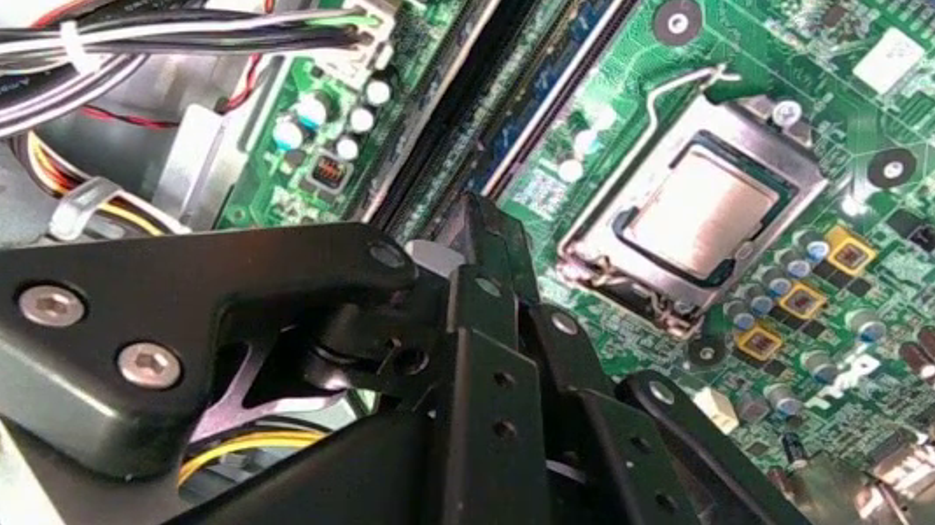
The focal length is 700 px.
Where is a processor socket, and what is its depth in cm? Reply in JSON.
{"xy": [697, 203], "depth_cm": 19.2}
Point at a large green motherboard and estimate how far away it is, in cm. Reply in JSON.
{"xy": [729, 128], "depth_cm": 18.0}
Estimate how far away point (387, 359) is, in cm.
11.4
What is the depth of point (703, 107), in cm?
17.9
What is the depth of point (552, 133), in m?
0.189
